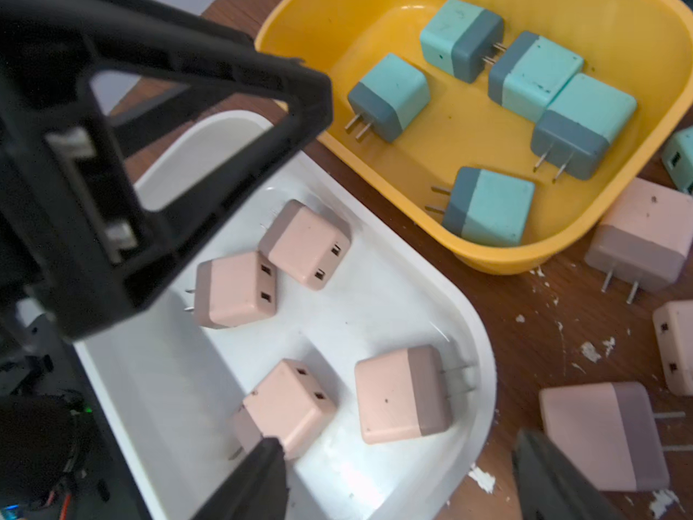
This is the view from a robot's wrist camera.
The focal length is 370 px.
In the approach direction, what's the distance between the fingertips and the white tray at <174, 373>? Answer: The white tray at <174, 373> lies ahead of the gripper tips, along the gripper axis, by 0.12 m.
What forward advance puts the fingertips level with the yellow bin at <363, 3>? Answer: The yellow bin at <363, 3> lies ahead of the gripper tips, along the gripper axis, by 0.29 m.
Which way must you shift to be aligned with the yellow bin at <363, 3>: left or right? Answer: With respect to the fingers, the yellow bin at <363, 3> is located on the left.
Which way is the white tray at <174, 373>, left or right of the gripper jaws? Answer: With the gripper as reference, the white tray at <174, 373> sits to the left.
